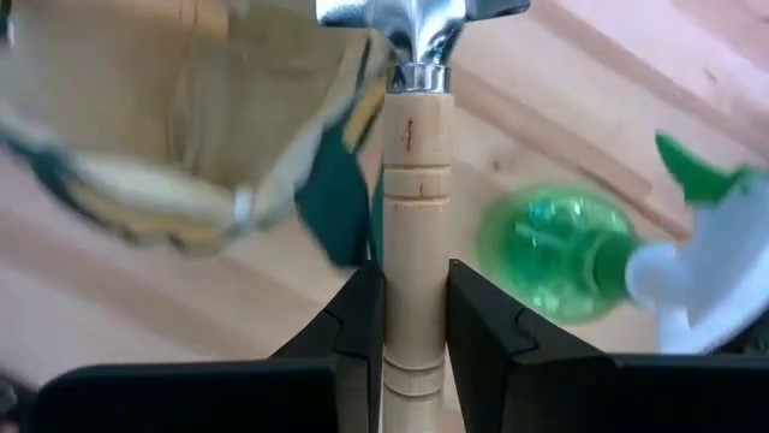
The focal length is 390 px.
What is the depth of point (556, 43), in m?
0.28
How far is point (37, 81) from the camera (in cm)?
24.7
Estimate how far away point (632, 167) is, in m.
0.29
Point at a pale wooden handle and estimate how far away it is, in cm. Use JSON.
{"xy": [417, 112], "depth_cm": 8.9}
